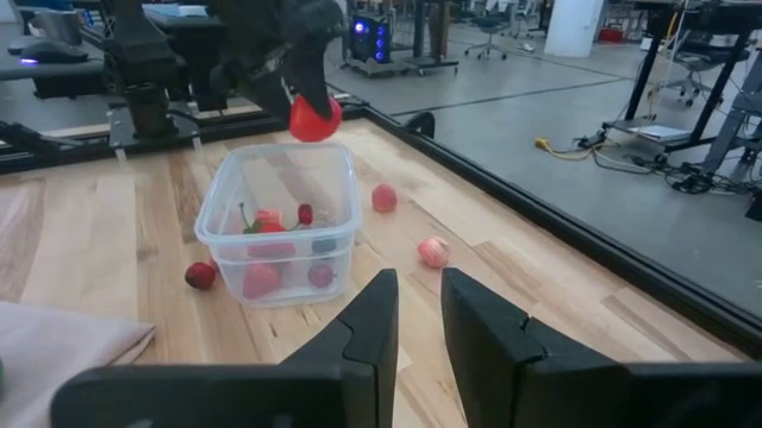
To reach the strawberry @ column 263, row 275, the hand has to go left.
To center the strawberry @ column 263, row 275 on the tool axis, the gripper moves 4.0 inches left and 3.6 inches down.
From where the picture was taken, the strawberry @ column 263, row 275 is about 11.7 inches away.
